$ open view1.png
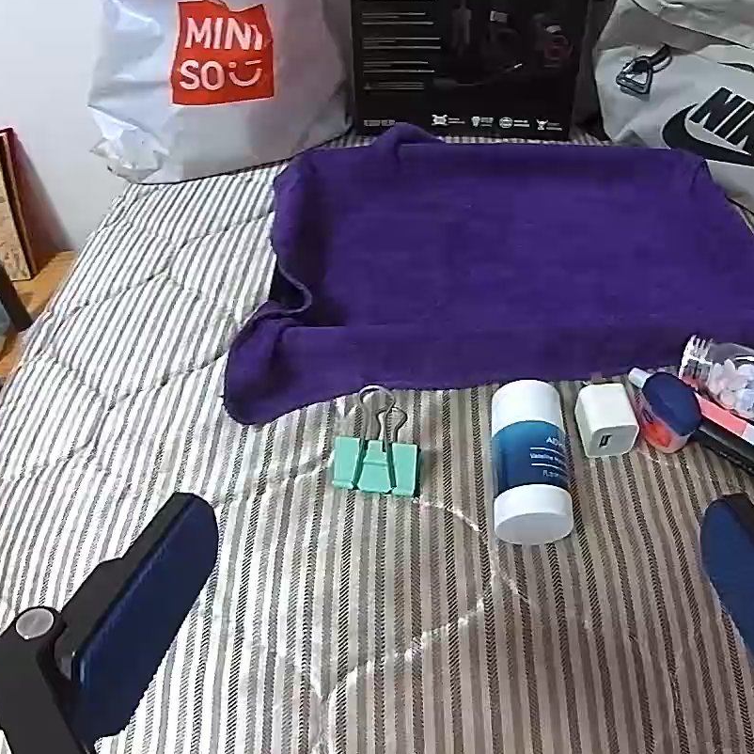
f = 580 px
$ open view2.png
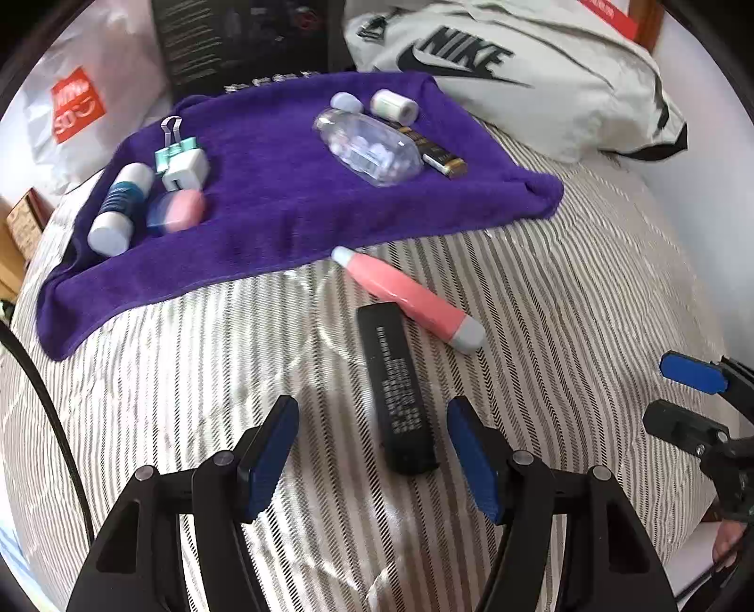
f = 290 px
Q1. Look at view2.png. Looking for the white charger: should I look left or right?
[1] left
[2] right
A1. 1

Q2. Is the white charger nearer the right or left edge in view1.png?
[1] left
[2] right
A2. 2

